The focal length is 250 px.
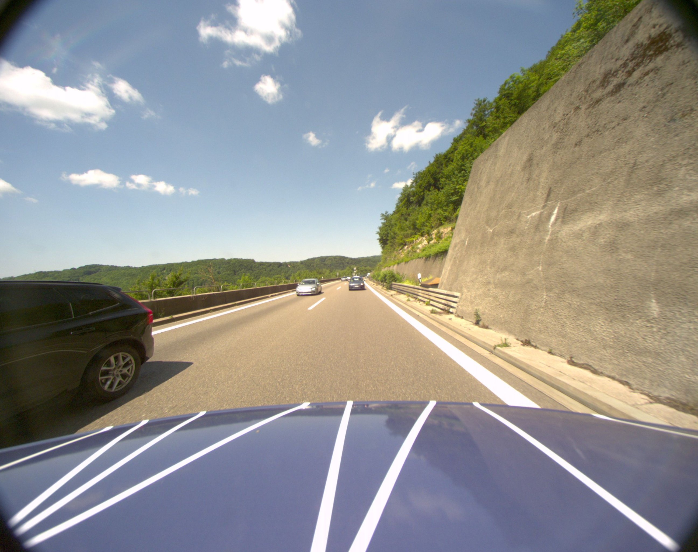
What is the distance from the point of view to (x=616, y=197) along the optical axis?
11.8 feet

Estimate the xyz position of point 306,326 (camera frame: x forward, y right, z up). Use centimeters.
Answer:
(833, -149, -161)

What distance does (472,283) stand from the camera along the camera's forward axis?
23.8ft

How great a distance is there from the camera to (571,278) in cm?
395

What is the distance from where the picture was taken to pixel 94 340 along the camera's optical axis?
307cm

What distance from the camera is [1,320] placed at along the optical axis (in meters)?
2.42

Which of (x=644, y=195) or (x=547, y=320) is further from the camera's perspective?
(x=547, y=320)

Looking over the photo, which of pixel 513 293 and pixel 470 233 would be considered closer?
pixel 513 293

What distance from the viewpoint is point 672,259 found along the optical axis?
9.02ft

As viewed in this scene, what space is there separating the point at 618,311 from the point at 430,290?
761 centimetres

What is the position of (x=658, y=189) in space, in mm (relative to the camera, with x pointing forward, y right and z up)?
(3059, 3846, 1113)

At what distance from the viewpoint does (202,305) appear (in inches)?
485

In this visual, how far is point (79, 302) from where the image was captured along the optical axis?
3.20 metres

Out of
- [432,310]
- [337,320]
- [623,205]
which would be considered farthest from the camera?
[432,310]

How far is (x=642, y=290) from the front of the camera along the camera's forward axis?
296 centimetres

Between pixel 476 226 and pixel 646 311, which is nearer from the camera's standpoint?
pixel 646 311

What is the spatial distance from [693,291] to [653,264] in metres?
0.49

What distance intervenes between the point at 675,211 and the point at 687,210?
11cm

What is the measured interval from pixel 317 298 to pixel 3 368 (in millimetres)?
16075

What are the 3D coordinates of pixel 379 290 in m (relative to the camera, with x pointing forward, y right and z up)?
(24.96, 2.93, -1.20)

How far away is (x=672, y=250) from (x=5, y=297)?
24.9 ft

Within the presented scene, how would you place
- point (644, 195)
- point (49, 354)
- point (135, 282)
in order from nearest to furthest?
point (49, 354) → point (644, 195) → point (135, 282)

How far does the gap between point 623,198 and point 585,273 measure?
112cm
